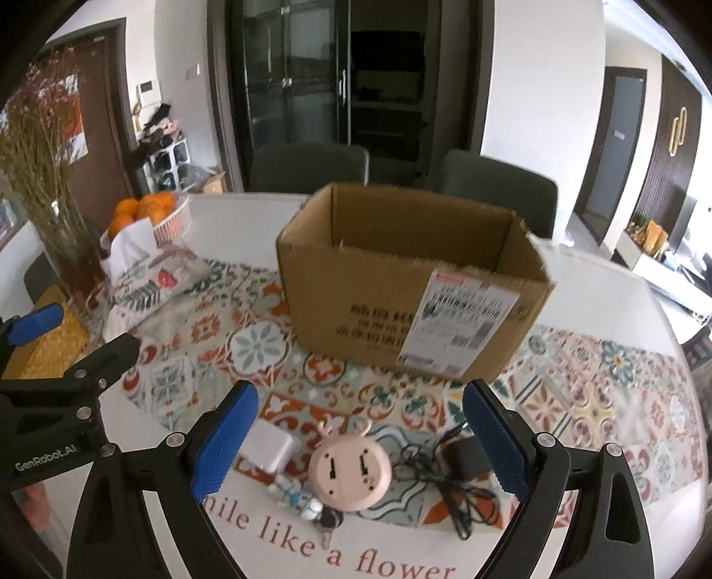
the spot at <564, 350> depth estimate: 32.0 centimeters
the white charger block at <270, 449>/the spot at <414, 220> closer to camera: The white charger block at <270, 449>
range to the spot at <331, 224>: 35.4 centimeters
the open cardboard box at <414, 289> depth value: 21.3 centimeters
